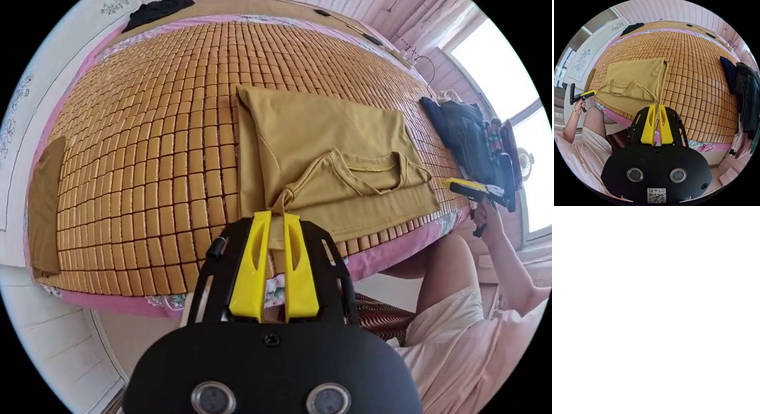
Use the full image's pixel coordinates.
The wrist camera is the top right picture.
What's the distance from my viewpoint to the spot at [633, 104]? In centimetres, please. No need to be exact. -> 24 cm.
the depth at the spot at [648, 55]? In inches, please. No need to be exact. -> 11 in.
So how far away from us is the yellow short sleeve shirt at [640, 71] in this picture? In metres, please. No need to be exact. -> 0.26 m.
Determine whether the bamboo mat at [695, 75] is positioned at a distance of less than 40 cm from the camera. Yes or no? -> Yes.
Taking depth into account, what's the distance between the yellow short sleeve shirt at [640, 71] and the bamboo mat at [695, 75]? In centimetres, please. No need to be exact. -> 26 cm.
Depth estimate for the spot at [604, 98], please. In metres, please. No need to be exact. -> 0.29 m.
